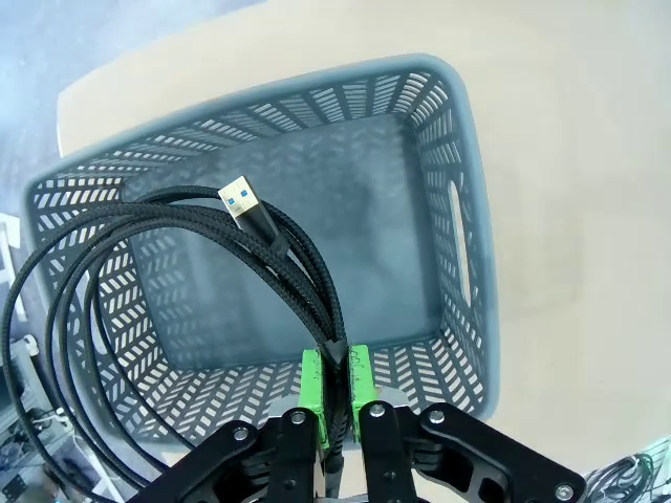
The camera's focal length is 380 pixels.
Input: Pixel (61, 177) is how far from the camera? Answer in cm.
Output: Depth: 25.0 centimetres.
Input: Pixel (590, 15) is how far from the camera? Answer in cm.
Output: Depth: 26.7 centimetres.
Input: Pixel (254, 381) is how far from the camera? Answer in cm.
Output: Depth: 33.8 centimetres.
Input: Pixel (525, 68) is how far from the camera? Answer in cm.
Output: Depth: 28.9 centimetres.
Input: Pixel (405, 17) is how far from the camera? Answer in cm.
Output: Depth: 29.3 centimetres.
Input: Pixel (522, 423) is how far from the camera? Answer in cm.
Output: Depth: 35.7 centimetres.
